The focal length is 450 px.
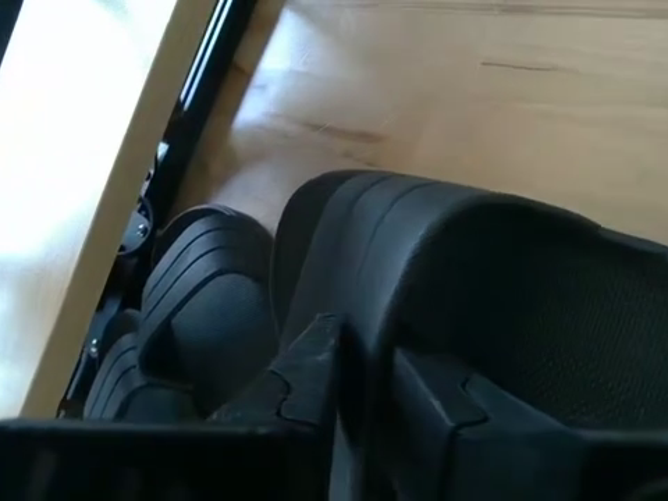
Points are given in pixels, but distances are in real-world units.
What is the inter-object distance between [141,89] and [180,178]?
0.785 ft

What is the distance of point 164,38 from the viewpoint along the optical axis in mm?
135

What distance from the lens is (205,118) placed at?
359mm

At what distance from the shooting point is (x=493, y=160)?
217 mm

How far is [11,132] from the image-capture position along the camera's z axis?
21.8 centimetres

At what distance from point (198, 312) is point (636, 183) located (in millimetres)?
222

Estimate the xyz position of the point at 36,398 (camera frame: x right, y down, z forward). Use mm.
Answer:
(-99, 49, 144)

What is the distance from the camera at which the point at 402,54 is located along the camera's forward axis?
0.263 metres

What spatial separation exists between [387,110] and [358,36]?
63 millimetres

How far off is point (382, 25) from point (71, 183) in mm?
207

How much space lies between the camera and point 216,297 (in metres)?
0.254

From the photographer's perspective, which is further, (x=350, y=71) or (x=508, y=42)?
(x=350, y=71)

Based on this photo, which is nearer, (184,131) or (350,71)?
(350,71)

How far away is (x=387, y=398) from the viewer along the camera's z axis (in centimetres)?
8.8

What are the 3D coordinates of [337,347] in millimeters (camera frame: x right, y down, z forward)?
(1, 19, 86)

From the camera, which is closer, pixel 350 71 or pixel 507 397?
pixel 507 397

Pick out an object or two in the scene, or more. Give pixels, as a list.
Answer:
- strap [354,242]

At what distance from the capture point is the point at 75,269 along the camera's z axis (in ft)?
0.459
